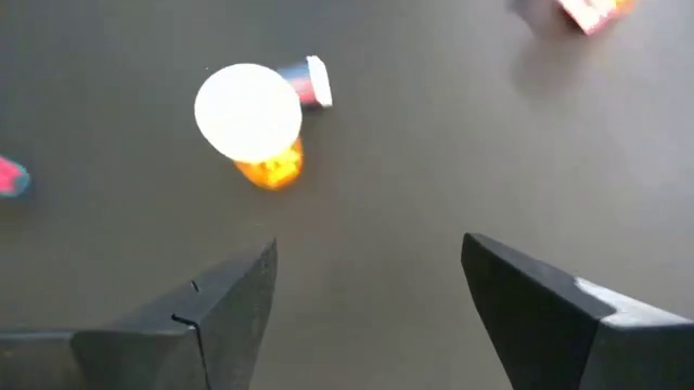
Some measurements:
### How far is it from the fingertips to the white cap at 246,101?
About 3.9 inches from the white cap at 246,101.

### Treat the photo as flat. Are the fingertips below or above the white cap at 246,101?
In the photo, the fingertips are below the white cap at 246,101.

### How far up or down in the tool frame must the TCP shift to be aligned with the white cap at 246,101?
Go 1.5 inches up.

